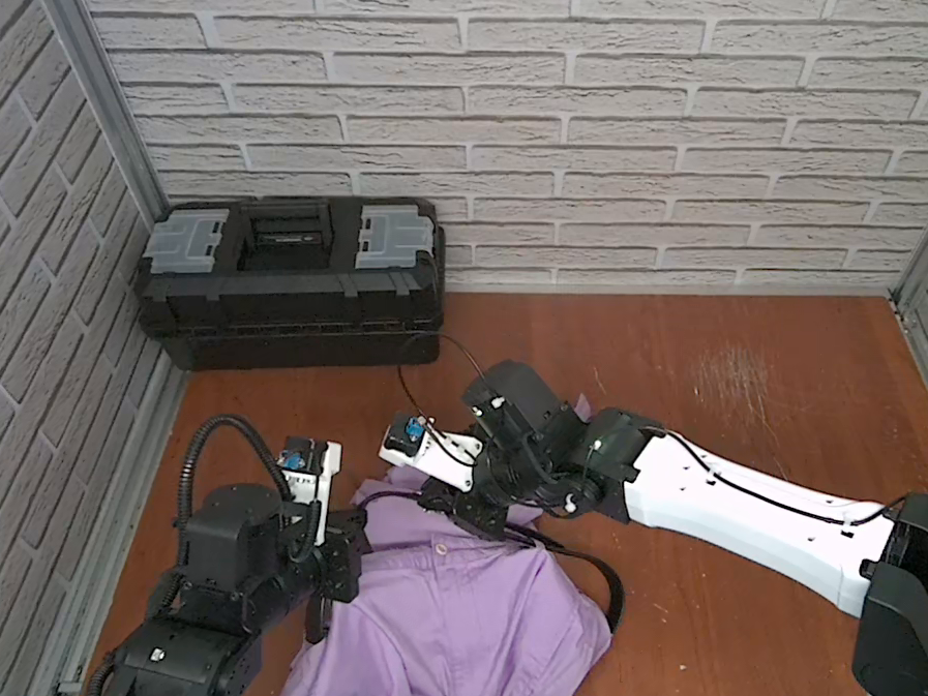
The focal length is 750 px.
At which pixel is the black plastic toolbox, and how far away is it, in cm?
(223, 283), 99.5 cm
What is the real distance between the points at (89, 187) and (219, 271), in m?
0.192
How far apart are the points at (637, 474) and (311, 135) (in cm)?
74.5
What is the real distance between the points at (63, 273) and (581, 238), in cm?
72.3
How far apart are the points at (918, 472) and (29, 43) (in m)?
1.231
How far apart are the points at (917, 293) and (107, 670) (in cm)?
123.8
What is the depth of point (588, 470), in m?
0.577
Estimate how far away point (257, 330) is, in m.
1.026
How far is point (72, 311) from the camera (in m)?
0.938
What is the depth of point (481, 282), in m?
1.263
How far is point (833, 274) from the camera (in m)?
1.259
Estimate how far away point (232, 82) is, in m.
0.995
